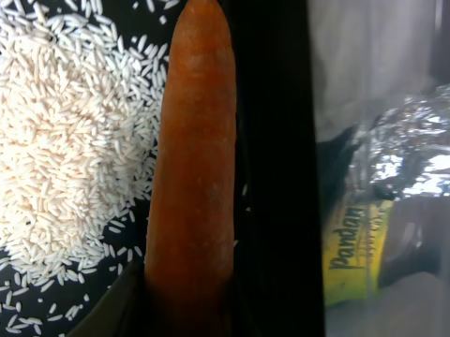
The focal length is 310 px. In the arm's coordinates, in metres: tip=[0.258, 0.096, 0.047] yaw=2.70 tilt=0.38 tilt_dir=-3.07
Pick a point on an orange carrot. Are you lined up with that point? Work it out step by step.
Orange carrot: at (189, 257)
Going straight down, the gripper lands at: (179, 276)
Error right in the image ≈ -0.001 m
Error up in the image ≈ 0.015 m
Image right, in the arm's axes = (cos(yaw), sin(yaw)) = (cos(2.70), sin(2.70)) = (-0.904, 0.427)
Image up, in the arm's axes = (-sin(yaw), cos(yaw)) = (-0.427, -0.904)
Move = error right × image right + error up × image up = -0.001 × (-0.904, 0.427) + 0.015 × (-0.427, -0.904) = (-0.006, -0.014) m
Goal = tip + move = (0.258, 0.096) + (-0.006, -0.014) = (0.252, 0.082) m
Length of the move = √((-0.006)² + (-0.014)²) = 0.015 m
Lined up (within 0.02 m)? 0.015 < 0.02, so yes
